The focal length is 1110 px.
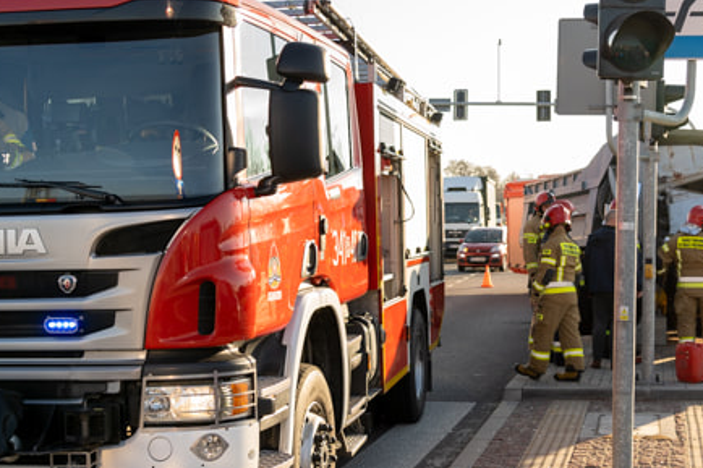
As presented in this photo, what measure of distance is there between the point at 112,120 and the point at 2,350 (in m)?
1.09

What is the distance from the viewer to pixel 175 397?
15.2 ft

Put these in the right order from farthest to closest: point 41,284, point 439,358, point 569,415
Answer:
point 439,358 > point 569,415 > point 41,284

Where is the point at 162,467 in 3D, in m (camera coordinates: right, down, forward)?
(-0.78, 0.97, 4.63)

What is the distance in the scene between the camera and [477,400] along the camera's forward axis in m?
11.2

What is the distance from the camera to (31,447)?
182 inches

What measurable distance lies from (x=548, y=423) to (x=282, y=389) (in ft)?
15.9

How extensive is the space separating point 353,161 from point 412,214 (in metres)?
2.06

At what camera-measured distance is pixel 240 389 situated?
15.5 ft

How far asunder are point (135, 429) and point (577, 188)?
15917mm

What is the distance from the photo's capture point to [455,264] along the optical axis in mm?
43095

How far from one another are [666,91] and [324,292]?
660 centimetres

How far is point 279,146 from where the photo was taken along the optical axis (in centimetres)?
502

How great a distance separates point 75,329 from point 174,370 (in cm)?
45

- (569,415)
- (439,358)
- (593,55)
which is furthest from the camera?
(439,358)

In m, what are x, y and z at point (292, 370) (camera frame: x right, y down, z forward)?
(-0.28, 0.65, 5.34)

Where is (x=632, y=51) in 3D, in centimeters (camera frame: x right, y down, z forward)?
(151, -98, 590)

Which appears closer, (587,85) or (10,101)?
(10,101)

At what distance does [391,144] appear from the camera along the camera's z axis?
8.38 m

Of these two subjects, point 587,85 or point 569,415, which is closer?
point 569,415

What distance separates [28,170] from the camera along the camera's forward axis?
16.0ft

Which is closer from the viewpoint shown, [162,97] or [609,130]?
[162,97]

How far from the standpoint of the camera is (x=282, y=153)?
5.03m
